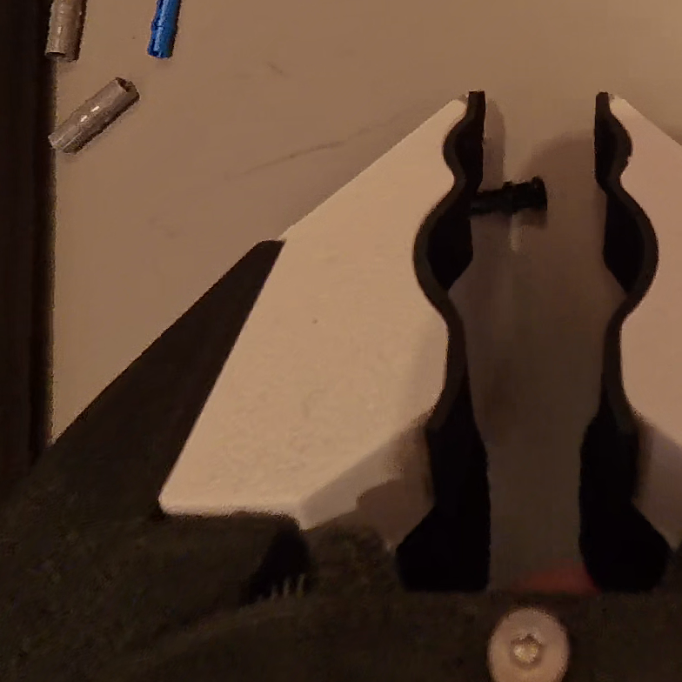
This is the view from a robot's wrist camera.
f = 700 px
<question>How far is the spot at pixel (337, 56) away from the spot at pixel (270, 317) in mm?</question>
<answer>109 mm</answer>
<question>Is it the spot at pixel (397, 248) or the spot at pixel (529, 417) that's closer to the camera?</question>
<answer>the spot at pixel (397, 248)</answer>
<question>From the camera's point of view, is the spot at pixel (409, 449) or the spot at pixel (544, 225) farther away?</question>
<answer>the spot at pixel (544, 225)</answer>
